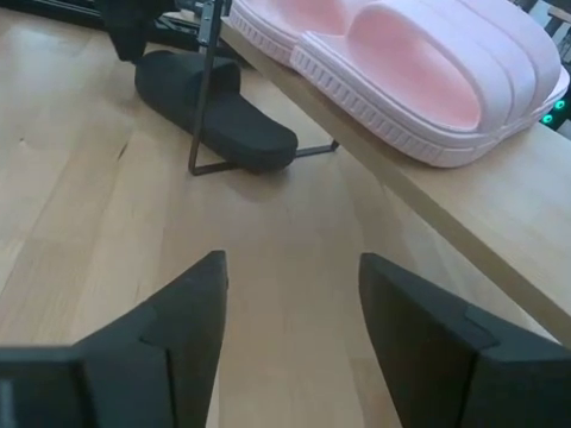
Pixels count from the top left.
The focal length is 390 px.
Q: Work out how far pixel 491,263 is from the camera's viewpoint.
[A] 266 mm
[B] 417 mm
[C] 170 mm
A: [C]
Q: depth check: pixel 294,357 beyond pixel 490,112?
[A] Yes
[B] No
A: [A]
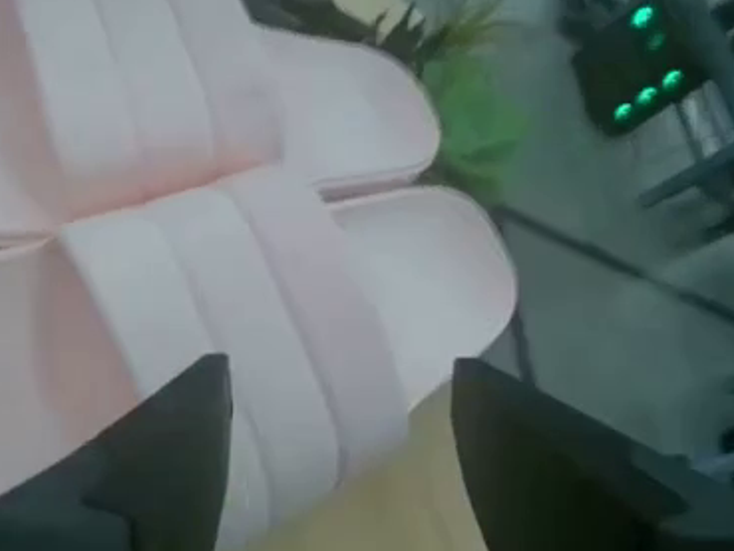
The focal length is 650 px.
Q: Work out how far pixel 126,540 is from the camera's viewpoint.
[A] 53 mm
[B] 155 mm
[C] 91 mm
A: [A]
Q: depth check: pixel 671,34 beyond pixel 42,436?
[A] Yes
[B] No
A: [A]
